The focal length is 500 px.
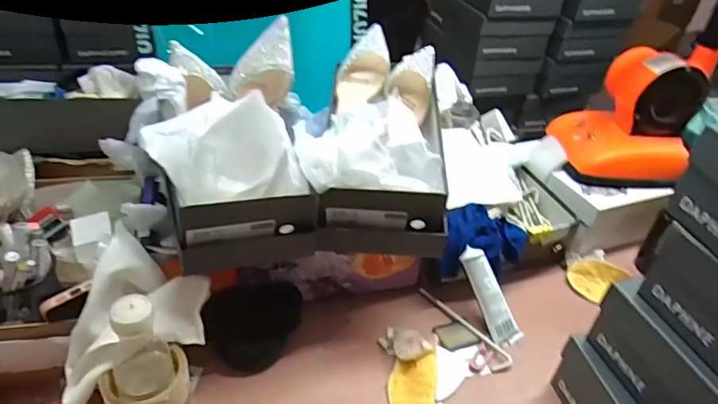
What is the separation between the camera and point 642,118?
81.9cm

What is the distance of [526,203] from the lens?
0.891 metres

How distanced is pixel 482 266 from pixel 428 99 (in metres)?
0.256

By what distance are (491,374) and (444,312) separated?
11.3 centimetres

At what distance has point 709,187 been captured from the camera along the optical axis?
450 mm

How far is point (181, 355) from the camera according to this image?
0.571 m

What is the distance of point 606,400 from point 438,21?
0.948 m

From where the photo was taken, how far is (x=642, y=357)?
530 mm

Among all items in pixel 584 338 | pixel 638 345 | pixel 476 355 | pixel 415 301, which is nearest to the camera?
pixel 638 345

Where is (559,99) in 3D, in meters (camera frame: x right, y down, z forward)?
(0.475, -0.242, 1.184)

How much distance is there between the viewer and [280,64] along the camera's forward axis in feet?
2.164

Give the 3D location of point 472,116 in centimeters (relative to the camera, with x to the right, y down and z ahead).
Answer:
(23.7, -17.9, 104.7)

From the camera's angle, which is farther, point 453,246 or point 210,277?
point 453,246

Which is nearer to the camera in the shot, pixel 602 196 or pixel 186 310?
pixel 186 310

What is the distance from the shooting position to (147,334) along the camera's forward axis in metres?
0.500

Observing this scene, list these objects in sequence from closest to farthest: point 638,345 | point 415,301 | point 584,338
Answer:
point 638,345
point 584,338
point 415,301

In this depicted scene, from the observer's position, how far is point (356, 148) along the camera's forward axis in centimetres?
56.3

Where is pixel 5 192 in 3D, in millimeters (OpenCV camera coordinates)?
(-485, -14, 687)

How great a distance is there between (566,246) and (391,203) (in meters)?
0.388

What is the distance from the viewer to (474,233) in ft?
2.385

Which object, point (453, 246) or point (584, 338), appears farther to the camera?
point (453, 246)

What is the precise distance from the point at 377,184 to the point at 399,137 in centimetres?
6.5

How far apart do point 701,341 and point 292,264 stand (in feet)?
1.531
